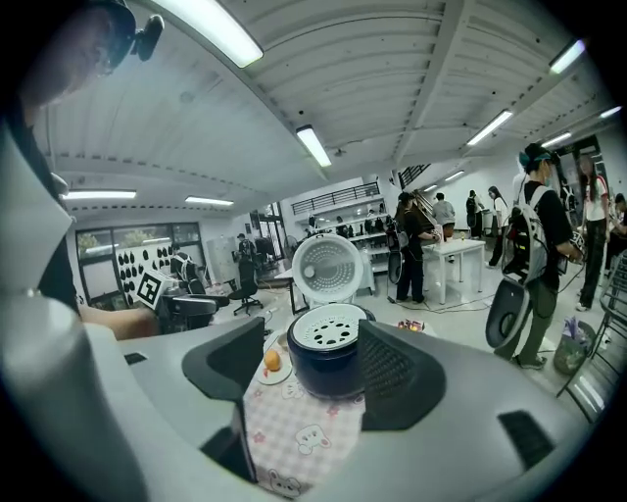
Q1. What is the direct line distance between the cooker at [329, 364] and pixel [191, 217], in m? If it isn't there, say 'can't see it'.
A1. About 5.11 meters.

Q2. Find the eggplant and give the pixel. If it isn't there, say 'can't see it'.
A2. can't see it

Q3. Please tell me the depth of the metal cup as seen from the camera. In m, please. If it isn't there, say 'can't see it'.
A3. can't see it

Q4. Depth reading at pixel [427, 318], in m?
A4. About 1.48 meters.

